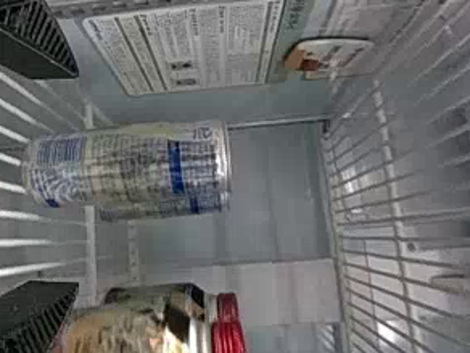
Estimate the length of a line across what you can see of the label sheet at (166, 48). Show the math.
Actual size ≈ 14.1 cm
Endpoints: (101, 55), (274, 39)
Size in pixels = √((274 − 101)² + (55 − 39)²) = 174 px
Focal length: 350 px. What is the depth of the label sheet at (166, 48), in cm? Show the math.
Depth = focal length × actual size / size in pixels = 350 × 14.1 / 174 = 28.4 cm
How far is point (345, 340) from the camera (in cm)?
45.3
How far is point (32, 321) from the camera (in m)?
0.131
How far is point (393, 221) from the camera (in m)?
0.305
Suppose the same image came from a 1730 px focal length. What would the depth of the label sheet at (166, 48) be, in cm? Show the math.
Depth = focal length × actual size / size in pixels = 1730 × 14.1 / 174 = 140.2 cm
